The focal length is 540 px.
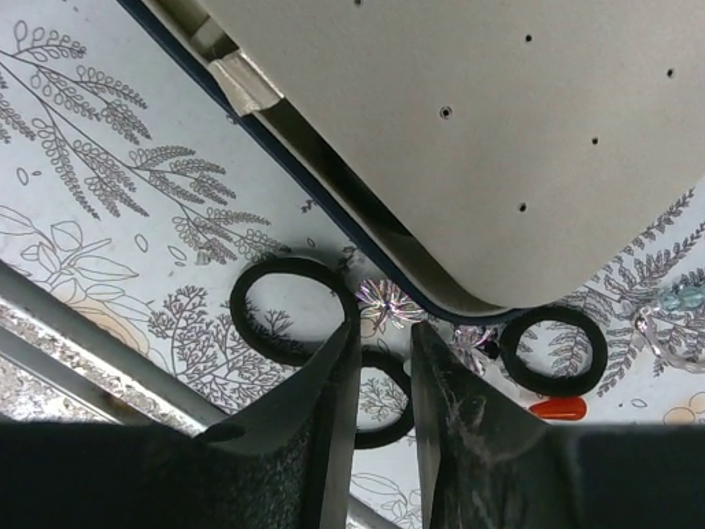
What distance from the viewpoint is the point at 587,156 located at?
0.115 metres

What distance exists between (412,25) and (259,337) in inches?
4.15

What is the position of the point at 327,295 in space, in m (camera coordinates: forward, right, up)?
(0.167, -0.008, -0.009)

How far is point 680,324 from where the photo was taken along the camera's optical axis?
174mm

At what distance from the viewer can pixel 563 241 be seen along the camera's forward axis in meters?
0.124

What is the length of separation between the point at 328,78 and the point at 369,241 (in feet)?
0.118

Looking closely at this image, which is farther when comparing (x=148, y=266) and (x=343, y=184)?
(x=148, y=266)

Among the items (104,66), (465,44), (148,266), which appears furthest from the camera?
(148,266)

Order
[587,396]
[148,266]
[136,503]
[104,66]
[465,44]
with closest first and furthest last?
[136,503] < [465,44] < [104,66] < [148,266] < [587,396]

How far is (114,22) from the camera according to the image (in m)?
0.135

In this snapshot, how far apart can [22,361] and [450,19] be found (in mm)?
162

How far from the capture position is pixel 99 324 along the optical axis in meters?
0.170

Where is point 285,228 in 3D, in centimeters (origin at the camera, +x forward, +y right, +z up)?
(15.8, -1.9, 1.1)

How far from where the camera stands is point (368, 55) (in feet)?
0.348

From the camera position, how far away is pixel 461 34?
0.104 m

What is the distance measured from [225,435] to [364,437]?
0.121 m

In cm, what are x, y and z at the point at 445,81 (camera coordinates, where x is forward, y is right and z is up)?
(10.8, 1.9, 3.7)

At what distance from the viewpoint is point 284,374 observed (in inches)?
7.02

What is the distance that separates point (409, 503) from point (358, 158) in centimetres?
14.8

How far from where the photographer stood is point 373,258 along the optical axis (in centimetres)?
12.5

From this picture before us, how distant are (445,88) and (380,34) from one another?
0.017 meters

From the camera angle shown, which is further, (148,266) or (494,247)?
(148,266)

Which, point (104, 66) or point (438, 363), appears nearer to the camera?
point (438, 363)
